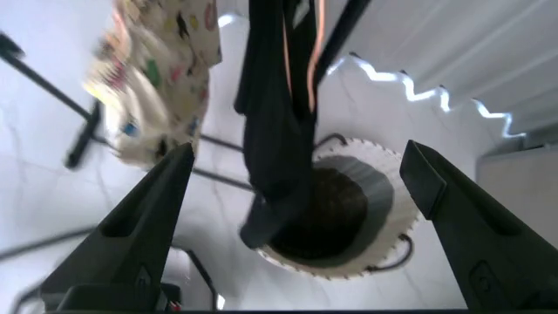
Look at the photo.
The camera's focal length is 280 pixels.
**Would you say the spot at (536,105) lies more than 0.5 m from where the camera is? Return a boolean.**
true

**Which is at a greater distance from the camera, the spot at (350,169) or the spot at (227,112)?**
the spot at (227,112)

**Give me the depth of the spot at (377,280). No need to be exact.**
1.15 m

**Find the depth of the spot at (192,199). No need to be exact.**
1.13 m

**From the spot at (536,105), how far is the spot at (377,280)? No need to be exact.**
1.06 m

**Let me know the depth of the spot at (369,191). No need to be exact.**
1.05 m

